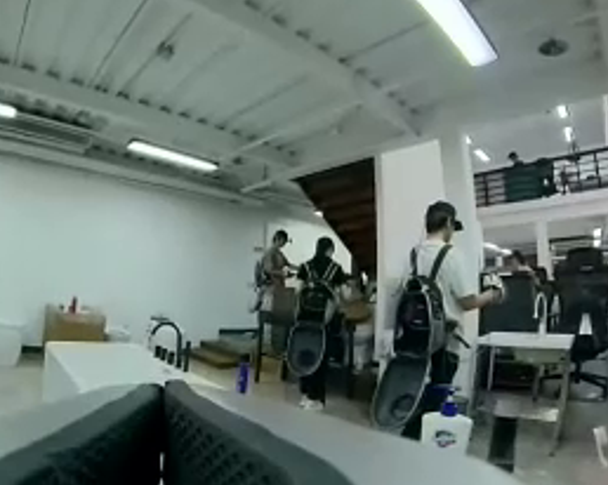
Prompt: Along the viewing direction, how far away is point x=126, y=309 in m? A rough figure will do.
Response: ~4.7m

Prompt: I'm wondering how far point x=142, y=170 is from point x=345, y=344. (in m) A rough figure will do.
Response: ~3.6m

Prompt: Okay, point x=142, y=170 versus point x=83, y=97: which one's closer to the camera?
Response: Point x=83, y=97

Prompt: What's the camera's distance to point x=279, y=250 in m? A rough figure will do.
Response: ~5.4m

